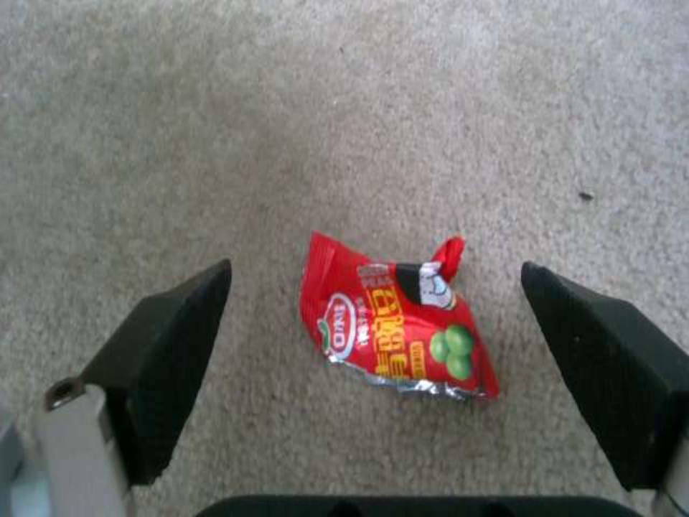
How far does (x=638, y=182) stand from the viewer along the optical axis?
0.17 metres

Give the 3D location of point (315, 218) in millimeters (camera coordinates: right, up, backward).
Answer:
(-13, 14, -163)

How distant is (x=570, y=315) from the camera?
99 millimetres

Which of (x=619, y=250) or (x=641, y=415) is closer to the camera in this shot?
(x=641, y=415)

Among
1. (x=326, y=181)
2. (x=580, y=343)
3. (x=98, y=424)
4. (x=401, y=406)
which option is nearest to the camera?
(x=98, y=424)

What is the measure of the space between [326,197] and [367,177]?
0.02 m

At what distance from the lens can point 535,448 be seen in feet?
0.41

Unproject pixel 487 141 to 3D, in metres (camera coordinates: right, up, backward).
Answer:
(0.073, 0.045, -0.175)

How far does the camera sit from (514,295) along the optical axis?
14.7 cm

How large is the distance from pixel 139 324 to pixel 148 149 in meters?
0.12

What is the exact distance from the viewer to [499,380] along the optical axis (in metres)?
0.14

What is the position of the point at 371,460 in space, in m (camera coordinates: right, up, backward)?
(0.010, -0.055, -0.128)

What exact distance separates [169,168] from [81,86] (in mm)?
76

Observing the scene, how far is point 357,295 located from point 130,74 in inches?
6.64

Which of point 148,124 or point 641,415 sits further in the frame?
point 148,124

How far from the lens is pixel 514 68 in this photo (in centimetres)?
19.1

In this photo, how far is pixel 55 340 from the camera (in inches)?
5.74

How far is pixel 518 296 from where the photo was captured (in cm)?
14.7

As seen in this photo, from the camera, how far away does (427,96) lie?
18.6cm

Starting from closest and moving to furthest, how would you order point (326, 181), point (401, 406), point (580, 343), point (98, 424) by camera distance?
point (98, 424) → point (580, 343) → point (401, 406) → point (326, 181)

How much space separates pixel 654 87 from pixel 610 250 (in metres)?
0.09

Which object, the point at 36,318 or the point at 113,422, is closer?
the point at 113,422

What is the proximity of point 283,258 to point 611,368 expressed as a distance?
0.392ft
